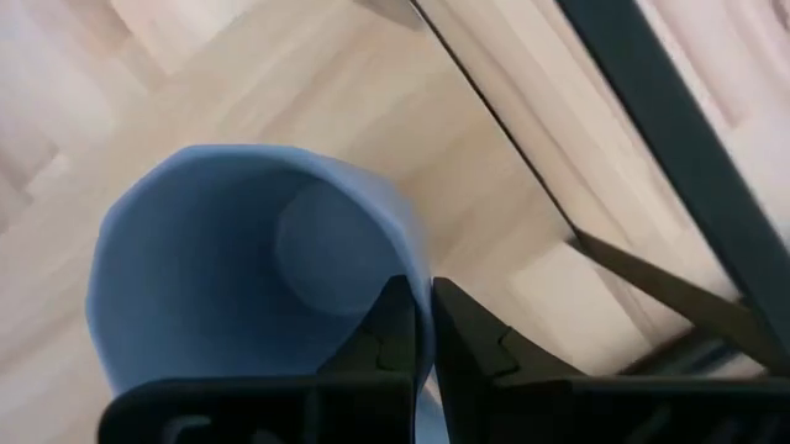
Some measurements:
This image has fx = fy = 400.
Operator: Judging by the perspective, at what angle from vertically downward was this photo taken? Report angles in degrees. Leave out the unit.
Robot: 11
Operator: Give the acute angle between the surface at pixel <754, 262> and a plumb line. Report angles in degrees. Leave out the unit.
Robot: 86
